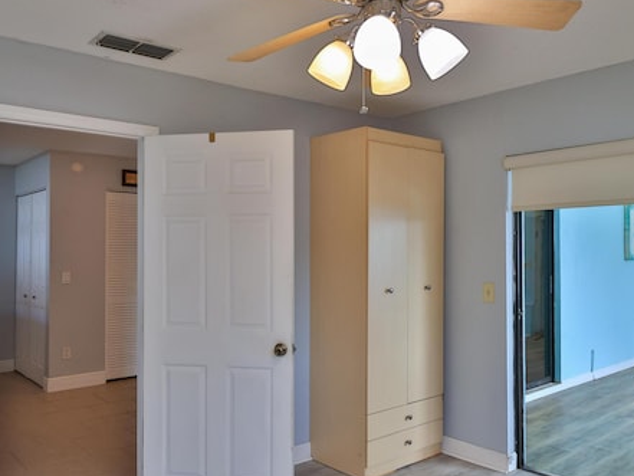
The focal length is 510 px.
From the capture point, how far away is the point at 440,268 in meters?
3.68

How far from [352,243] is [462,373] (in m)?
1.25

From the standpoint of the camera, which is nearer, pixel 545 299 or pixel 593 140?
pixel 593 140

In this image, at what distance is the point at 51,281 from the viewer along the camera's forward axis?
503 centimetres

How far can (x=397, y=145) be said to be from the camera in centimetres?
339

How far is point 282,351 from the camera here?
273 centimetres

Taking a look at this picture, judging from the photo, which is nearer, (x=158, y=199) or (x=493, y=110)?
(x=158, y=199)

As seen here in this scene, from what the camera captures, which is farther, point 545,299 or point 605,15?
point 545,299

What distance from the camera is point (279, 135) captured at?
2.79 meters

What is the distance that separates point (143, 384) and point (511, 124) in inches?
110

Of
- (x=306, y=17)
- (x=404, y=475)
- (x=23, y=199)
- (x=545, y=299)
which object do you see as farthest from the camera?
(x=23, y=199)

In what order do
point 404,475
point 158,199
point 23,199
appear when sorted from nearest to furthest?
point 158,199 < point 404,475 < point 23,199

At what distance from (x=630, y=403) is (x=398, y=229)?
2624 mm

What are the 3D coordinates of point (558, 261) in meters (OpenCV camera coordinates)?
(2.05, 0.20, 4.48)

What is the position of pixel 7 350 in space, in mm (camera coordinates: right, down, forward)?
(-3624, 1315, 5759)

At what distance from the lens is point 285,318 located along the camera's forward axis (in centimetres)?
275

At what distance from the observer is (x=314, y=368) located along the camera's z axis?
3.50 m

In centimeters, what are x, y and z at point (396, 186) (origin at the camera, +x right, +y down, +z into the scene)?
(51, -34, 337)

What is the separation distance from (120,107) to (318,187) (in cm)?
138

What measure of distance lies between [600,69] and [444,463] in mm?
2632

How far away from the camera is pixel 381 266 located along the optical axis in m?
3.27

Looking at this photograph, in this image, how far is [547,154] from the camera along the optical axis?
126 inches

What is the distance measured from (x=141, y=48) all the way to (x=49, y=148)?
2.96 m
